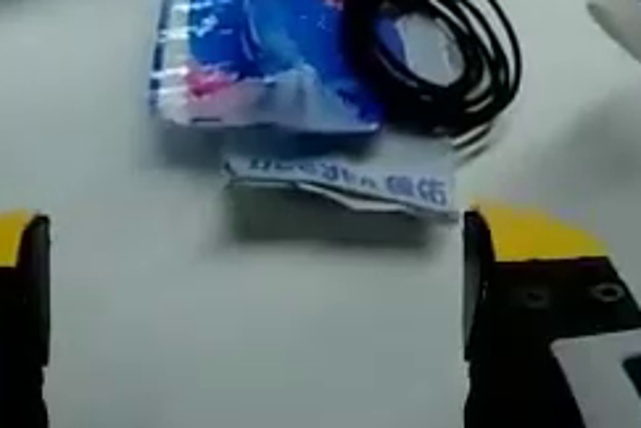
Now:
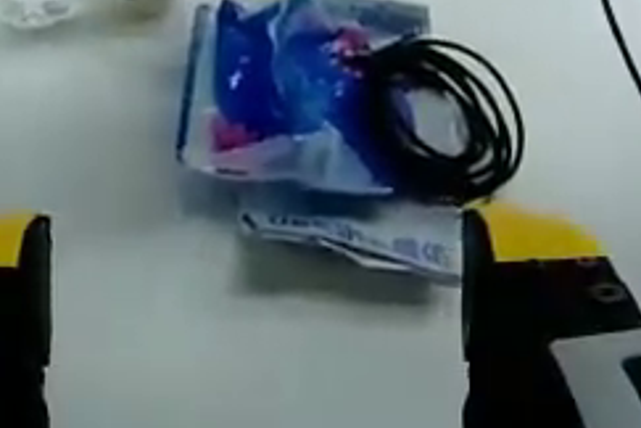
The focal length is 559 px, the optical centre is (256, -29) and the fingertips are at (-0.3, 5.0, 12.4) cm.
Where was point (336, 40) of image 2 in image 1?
out of view
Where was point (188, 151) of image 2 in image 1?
[163, 102]
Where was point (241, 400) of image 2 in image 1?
[234, 357]
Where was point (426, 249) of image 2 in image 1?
[421, 186]
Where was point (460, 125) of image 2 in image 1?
[453, 52]
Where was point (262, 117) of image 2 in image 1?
[238, 60]
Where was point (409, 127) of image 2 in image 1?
[398, 58]
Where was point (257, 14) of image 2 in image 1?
out of view
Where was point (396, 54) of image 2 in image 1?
out of view
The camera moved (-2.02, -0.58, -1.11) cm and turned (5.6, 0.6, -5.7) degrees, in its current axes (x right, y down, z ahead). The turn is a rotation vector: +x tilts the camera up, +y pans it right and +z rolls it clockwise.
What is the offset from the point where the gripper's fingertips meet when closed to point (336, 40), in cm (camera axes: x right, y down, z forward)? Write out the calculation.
Match in image 1: out of view, so can't triangulate
Depth by eye ≈ 34.6 cm
Right of the camera = (x - centre x) × depth / focal length = (336 - 256) × 34.6 / 559 = 5.0 cm
Down from the camera = (y - centre y) × depth / focal length = (40 - (-29)) × 34.6 / 559 = 4.3 cm
Offset = (right, down, depth) - fingertips = (5.0, 4.3, 34.6) - (-0.3, 5.0, 12.4) = (5.3, -0.7, 22.2) cm
Between the fingers? no
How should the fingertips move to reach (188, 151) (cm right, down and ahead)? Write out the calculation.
Match in image 1: (163, 102)
Lens distortion: small
Without the rotation = (163, 102) rotated by (-5.6, -0.6, 5.7) degrees = (139, 151)
Shift in x = 139 - 188 = -49 px
Pixels from centre = 139 - 256 = -117 px
Depth = (focal length × move right - pixels from centre × move ahead) / shift = (559 × (-2.02) - (-117) × (-1.11)) / (-49) = (-1129.18 - 129.87) / (-49) = -1259.05 / (-49) = 25.7 cm
Right of the camera ≈ -3.2 cm
Down from the camera ≈ 8.6 cm
Offset = (right, down, depth) - fingertips = (-3.2, 8.6, 25.7) - (-0.3, 5.0, 12.4) = (-2.9, 3.6, 13.3) cm
Between the fingers? no
